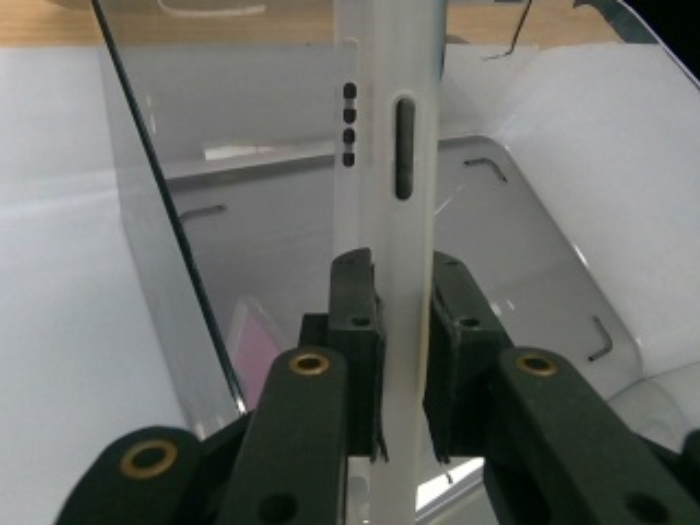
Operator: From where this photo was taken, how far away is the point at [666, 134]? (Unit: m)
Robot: approximately 0.221 meters
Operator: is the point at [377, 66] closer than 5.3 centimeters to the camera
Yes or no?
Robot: no
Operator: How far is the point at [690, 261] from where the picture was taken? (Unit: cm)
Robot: approximately 22.1 centimeters
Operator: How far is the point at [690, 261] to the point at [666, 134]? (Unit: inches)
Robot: approximately 2.4 inches
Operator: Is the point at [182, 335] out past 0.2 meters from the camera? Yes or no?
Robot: no
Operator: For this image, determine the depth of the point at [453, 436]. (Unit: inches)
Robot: approximately 3.4 inches
